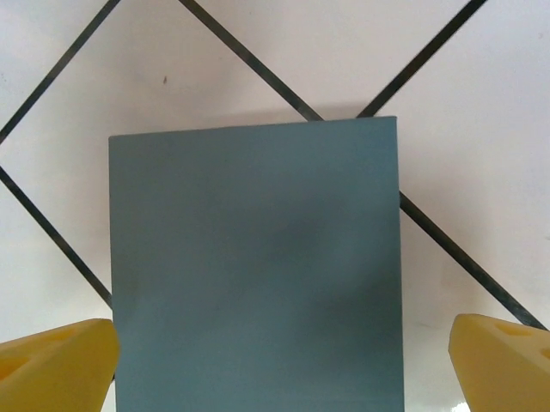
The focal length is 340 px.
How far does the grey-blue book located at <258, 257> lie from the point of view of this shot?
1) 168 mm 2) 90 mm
2) 90 mm

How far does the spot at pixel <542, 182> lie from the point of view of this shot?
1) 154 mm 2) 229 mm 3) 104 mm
3) 104 mm

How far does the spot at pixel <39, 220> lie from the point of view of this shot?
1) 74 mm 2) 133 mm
2) 133 mm

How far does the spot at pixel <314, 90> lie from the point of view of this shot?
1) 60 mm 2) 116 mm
2) 116 mm

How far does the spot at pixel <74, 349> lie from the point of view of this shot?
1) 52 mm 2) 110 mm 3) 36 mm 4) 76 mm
4) 76 mm

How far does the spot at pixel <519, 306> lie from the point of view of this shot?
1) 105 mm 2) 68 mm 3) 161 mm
1) 105 mm

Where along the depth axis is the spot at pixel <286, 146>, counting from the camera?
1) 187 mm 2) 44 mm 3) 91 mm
3) 91 mm

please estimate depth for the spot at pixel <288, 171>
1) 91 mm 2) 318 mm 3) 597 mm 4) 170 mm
1) 91 mm

